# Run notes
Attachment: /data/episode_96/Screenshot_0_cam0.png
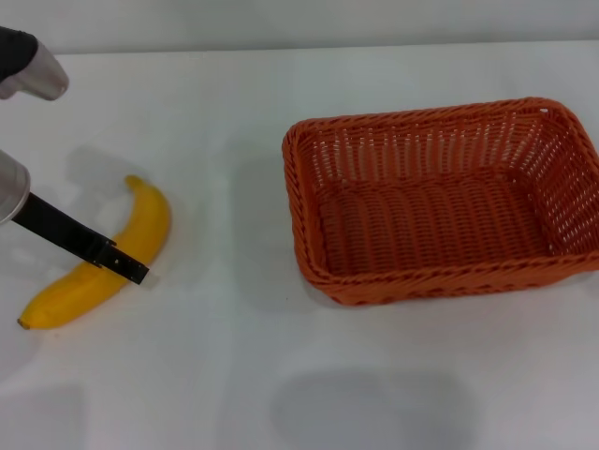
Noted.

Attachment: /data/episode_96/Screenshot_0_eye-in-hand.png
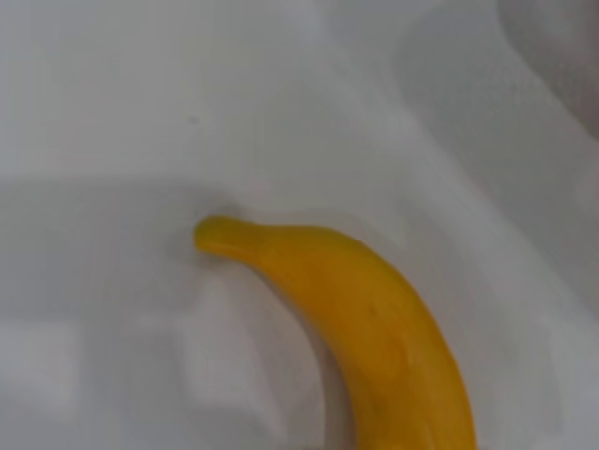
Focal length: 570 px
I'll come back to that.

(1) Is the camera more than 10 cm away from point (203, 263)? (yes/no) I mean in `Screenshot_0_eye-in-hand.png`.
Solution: Yes.
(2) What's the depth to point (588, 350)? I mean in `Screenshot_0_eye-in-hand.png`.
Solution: Somewhere near 21.2 cm.
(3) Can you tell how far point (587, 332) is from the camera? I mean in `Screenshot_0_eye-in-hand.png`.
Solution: That's 21.3 cm.
